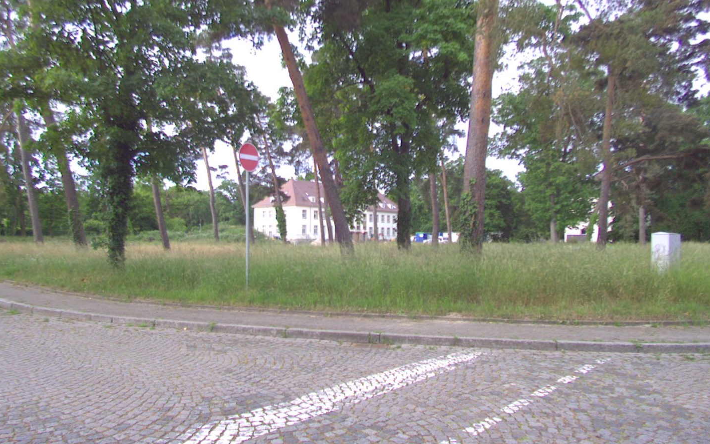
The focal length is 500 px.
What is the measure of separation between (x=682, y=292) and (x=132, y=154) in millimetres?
13239

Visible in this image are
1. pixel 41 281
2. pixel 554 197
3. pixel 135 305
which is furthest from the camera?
pixel 554 197

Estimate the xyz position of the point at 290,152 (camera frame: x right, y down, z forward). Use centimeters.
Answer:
(-762, -785, 5777)

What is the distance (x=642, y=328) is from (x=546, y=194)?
216 feet

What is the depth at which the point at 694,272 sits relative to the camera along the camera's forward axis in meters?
10.2

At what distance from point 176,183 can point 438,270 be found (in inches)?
367

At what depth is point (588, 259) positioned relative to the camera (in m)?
12.0

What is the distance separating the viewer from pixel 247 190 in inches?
2319

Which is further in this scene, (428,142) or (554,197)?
(554,197)

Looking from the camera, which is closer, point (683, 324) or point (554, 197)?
point (683, 324)

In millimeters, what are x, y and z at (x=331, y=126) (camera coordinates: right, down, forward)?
(-1075, -4085, 21856)

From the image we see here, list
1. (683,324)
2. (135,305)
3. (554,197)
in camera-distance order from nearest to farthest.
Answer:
(683,324)
(135,305)
(554,197)

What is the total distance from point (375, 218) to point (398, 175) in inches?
1105

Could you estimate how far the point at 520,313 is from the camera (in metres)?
8.97

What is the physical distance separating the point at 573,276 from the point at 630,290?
997 millimetres

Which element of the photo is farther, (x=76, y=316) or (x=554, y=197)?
(x=554, y=197)

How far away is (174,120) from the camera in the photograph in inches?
572

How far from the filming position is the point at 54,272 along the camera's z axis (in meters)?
13.8

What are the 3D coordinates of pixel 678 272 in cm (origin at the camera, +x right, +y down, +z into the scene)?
(612, 94, 993)

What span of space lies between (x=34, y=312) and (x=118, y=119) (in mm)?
5655

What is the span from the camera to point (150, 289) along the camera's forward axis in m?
10.7

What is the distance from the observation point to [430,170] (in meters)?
25.4

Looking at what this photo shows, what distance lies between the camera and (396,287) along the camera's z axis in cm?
957
